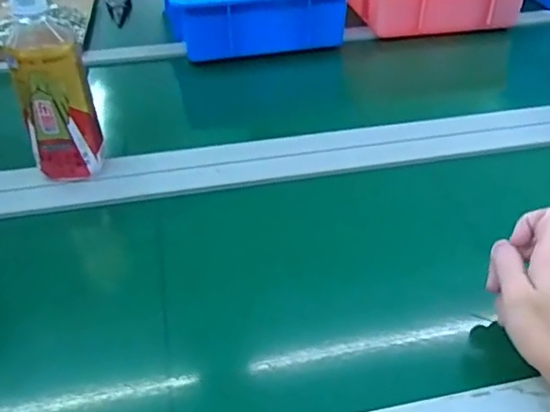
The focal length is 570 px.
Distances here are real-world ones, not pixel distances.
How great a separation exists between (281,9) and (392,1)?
183mm

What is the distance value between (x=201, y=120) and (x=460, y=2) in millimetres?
457

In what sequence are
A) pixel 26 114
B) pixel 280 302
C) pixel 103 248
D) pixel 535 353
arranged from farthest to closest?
pixel 280 302
pixel 103 248
pixel 26 114
pixel 535 353

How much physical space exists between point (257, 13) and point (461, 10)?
0.34 meters

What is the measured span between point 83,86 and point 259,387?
681 millimetres

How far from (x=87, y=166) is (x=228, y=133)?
38.3cm

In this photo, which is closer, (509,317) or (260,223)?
(509,317)

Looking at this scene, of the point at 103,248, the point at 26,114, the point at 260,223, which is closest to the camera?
the point at 26,114

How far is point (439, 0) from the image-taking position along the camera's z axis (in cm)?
92.4

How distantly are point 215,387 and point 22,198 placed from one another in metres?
0.54

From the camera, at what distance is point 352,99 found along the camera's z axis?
968 mm

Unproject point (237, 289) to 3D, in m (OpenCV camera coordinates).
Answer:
(-0.060, 0.135, 0.907)

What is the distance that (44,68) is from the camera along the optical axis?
0.57 meters

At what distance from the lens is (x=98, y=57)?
1009mm

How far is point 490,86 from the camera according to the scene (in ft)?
3.39

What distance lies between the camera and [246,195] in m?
0.82

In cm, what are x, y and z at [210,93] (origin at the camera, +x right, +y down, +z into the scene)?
(-10.3, -17.8, 93.7)

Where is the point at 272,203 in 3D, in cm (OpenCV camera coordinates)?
(-0.2, -0.2, 84.7)

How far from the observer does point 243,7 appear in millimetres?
862

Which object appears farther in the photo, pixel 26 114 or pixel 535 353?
pixel 26 114

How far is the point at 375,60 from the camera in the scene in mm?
954

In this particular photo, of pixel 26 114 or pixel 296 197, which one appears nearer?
pixel 26 114

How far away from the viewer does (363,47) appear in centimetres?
94.8
